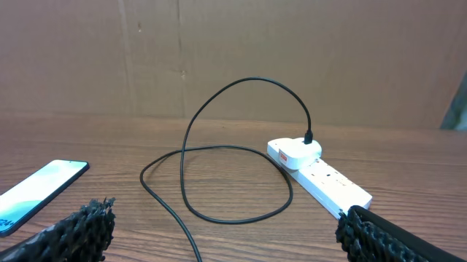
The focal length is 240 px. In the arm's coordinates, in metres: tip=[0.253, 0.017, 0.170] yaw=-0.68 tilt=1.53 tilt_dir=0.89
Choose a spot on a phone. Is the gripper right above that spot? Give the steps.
Phone: at (23, 200)
Spot straight below the gripper: below the image
Offset right in the image ~ -0.305 m
Offset up in the image ~ 0.191 m
Image right, in the arm's axes = (cos(yaw), sin(yaw)) = (cos(-0.68), sin(-0.68)) = (0.778, -0.629)
Image up, in the arm's axes = (-sin(yaw), cos(yaw)) = (0.629, 0.778)
Move = offset right * image right + offset up * image up = -0.305 * (0.778, -0.629) + 0.191 * (0.629, 0.778) = (-0.117, 0.340) m
Target = tip + move = (0.253, 0.017) + (-0.117, 0.340) = (0.136, 0.357) m
Distance to move = sqrt((-0.117)**2 + 0.340**2) = 0.360 m
Lined up (within 0.02 m)? 0.360 >= 0.02, so no
